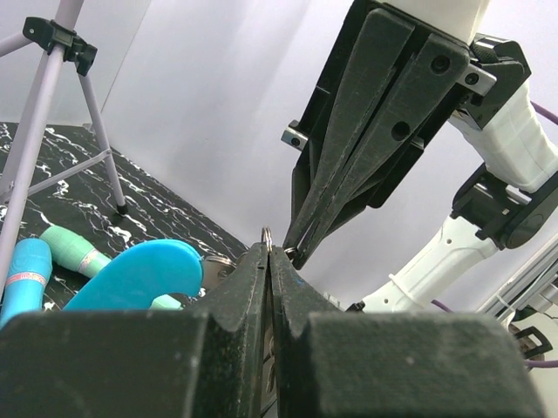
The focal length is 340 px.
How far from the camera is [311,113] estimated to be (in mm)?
212

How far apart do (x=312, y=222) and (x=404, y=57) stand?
8.6 centimetres

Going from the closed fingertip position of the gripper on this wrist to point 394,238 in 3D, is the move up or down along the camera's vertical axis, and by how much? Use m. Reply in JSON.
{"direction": "down", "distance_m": 0.041}

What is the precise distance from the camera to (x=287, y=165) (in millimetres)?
785

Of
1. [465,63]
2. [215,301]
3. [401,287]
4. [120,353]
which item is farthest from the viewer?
[401,287]

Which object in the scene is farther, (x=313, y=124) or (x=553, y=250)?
(x=553, y=250)

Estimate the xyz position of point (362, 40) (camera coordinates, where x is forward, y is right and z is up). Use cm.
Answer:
(15.3, 4.0, 7.7)

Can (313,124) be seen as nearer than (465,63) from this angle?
No

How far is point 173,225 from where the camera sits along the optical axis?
2.330ft

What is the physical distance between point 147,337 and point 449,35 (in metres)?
0.173

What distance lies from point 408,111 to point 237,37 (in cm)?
70.9

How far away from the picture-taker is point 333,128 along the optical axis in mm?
163

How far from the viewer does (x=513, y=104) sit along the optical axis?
0.303 meters

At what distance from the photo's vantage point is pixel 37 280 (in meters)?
0.369

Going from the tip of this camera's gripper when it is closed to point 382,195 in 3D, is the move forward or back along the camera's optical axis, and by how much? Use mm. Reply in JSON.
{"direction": "forward", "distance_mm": 62}

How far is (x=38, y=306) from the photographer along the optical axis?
0.353 metres

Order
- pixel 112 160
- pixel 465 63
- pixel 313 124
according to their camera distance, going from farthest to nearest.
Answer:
pixel 112 160 → pixel 313 124 → pixel 465 63

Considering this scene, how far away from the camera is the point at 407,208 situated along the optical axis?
0.744 m

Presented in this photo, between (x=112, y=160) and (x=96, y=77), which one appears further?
(x=96, y=77)

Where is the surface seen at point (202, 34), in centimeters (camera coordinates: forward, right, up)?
(78.1, -16.1, 40.9)

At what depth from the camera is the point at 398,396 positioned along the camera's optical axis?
0.029 metres

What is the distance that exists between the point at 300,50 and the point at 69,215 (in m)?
0.555

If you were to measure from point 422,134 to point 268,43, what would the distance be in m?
0.649

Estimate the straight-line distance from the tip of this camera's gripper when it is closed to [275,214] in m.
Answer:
0.664

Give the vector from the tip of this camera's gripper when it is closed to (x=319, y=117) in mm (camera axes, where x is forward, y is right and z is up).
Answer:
(49, 29, 73)

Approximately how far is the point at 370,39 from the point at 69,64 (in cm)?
78.7

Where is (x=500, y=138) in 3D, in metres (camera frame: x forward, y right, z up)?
(0.330, 0.222, 0.072)
